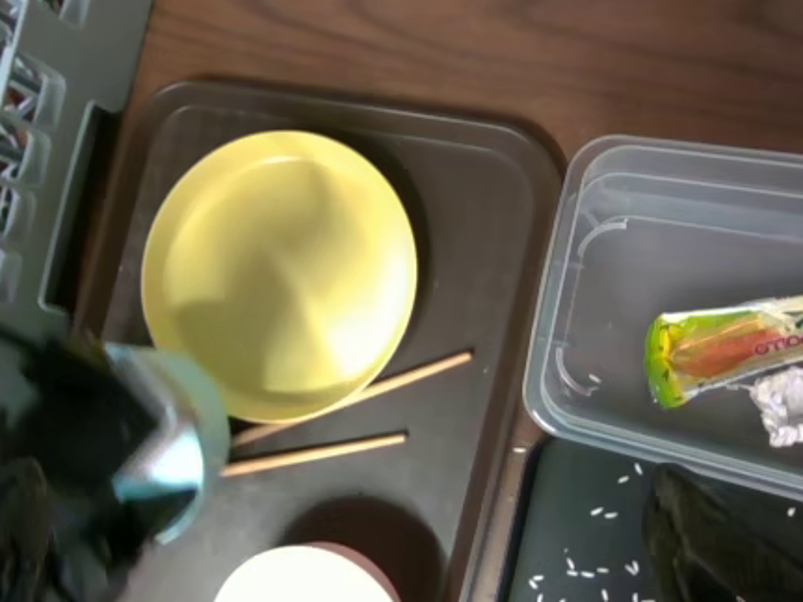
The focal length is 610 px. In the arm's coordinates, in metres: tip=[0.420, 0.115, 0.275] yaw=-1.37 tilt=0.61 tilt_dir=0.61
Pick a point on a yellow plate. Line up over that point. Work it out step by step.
Yellow plate: at (279, 261)
Going straight down, the gripper lands at: (464, 407)
Gap right in the picture ~ -0.119 m
Gap up in the picture ~ 0.094 m
Picture right, in the arm's axes = (cos(yaw), sin(yaw)) = (cos(-1.37), sin(-1.37)) = (0.199, -0.980)
Picture up, in the arm's axes = (-sin(yaw), cos(yaw)) = (0.980, 0.199)
Move = gap right * picture right + gap up * picture up = -0.119 * (0.199, -0.980) + 0.094 * (0.980, 0.199) = (0.068, 0.135) m
Goal = tip + move = (0.420, 0.115) + (0.068, 0.135) = (0.488, 0.250) m
Distance to move = sqrt(0.068**2 + 0.135**2) = 0.151 m
Lined up before the move (within 0.02 m)? 0.151 >= 0.02, so no
